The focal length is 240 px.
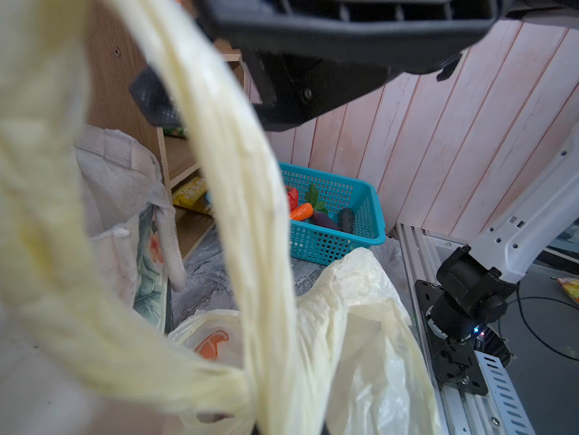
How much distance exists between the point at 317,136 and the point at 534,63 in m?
0.447

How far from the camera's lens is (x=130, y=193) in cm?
29.3

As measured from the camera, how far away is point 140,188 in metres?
0.288

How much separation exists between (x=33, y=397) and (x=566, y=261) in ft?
3.189

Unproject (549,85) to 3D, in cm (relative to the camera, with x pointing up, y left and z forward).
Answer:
(24.7, -52.0, 49.8)

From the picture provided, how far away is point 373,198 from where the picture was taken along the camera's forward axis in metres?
0.569

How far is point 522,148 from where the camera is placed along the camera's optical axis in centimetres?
55.4

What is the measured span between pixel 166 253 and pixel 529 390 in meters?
0.546

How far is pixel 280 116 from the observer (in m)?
0.129

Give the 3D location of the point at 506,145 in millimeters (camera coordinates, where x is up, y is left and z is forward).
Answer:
(152, -493, 560)

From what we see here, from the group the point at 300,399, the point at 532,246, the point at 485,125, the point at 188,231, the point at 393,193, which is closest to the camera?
the point at 300,399

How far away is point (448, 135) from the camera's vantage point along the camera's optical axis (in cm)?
57.9

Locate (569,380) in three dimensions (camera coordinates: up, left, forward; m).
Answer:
(-0.245, -0.453, 0.389)

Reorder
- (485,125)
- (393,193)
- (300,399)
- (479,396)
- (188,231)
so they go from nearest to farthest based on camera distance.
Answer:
1. (300,399)
2. (479,396)
3. (188,231)
4. (485,125)
5. (393,193)

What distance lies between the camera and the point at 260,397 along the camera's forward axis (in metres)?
0.071

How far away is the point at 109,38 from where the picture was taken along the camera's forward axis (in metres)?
0.270

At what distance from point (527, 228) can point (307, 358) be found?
1.218 feet

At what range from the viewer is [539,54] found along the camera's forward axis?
1.581 ft

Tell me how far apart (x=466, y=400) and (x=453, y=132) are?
50.4 centimetres

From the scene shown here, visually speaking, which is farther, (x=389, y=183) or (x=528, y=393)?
(x=389, y=183)

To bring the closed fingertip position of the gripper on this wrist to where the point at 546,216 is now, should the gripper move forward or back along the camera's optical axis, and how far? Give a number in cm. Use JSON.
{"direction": "forward", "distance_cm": 20.6}

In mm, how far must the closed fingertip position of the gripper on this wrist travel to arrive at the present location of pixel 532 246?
383

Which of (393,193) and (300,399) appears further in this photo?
(393,193)

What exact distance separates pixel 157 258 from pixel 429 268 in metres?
0.561

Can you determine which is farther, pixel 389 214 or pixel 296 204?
pixel 389 214

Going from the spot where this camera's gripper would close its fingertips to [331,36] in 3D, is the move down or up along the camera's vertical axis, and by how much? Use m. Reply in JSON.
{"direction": "up", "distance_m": 0.093}

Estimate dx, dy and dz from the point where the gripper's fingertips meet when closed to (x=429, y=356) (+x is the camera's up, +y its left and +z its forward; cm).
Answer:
(-15.8, -22.9, 29.8)
